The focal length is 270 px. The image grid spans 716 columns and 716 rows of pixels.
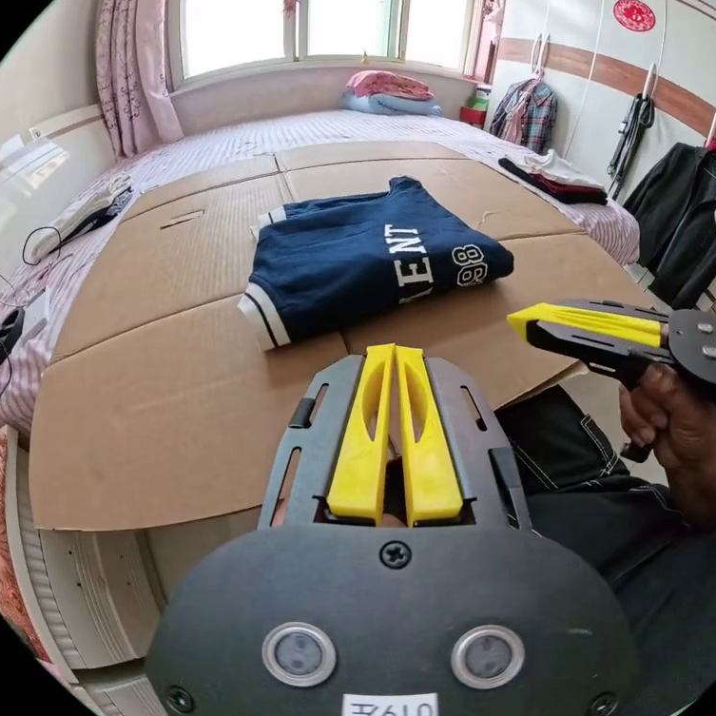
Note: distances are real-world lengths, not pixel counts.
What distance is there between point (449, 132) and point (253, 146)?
107.7 centimetres

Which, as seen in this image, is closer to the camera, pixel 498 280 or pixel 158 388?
pixel 158 388

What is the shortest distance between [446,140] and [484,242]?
1172 mm

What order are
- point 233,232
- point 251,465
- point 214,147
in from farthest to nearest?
point 214,147, point 233,232, point 251,465

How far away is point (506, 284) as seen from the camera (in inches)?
14.20

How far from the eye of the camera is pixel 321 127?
117.5cm

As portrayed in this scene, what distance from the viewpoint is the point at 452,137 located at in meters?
1.062

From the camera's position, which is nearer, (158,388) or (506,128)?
(158,388)

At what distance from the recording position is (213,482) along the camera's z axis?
216 millimetres

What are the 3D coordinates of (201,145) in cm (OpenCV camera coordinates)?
(-100.6, -126.6, 117.8)

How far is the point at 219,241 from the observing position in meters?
0.438

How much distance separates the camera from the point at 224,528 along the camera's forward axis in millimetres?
197

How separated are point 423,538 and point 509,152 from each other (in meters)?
1.594

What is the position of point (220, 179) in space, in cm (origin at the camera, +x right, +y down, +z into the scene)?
(-43.1, -52.7, 64.7)

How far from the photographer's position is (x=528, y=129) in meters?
1.378

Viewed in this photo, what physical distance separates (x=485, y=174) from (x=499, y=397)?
0.791 meters

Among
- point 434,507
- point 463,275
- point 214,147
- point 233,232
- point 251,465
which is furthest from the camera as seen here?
point 214,147

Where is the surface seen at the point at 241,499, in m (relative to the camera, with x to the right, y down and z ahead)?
(-0.106, 0.125, 0.209)

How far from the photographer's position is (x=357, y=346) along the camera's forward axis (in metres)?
0.298

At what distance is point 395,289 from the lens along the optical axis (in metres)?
0.302

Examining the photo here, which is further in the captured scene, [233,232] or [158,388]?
[233,232]

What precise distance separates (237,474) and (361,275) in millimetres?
240
